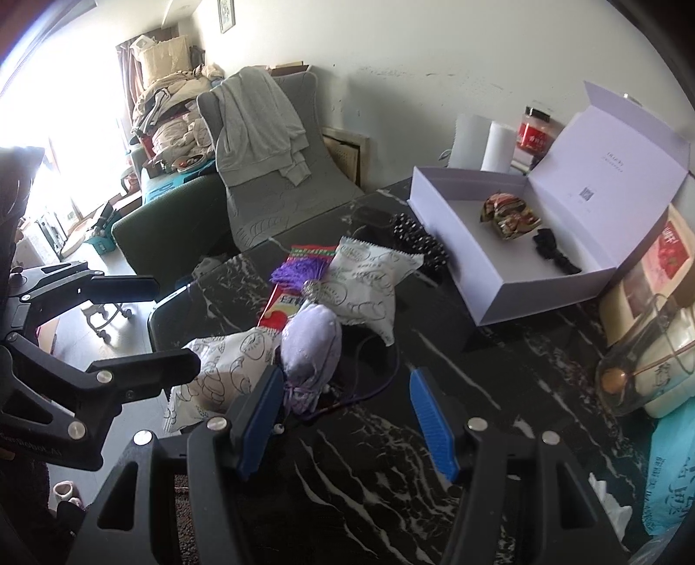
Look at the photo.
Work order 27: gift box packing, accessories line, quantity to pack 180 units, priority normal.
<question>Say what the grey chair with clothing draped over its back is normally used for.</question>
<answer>Sitting on</answer>
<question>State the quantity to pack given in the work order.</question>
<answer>The quantity to pack is 180 units.</answer>
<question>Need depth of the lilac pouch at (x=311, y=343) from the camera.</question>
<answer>About 17.0 cm.</answer>
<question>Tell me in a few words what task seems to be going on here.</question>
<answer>Picking up small items from a table, perhaps to pack in a box</answer>
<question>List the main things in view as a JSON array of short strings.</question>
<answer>["black marbled table", "open lilac box", "lilac pouch", "white patterned packets", "purple tassel", "black beaded item", "grey chair", "clear glass container", "jar with red label", "blue packet", "robot gripper"]</answer>
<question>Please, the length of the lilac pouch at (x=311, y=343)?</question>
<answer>About 7.9 cm.</answer>
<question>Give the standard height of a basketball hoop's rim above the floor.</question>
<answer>10 feet (about 3.05 m)</answer>
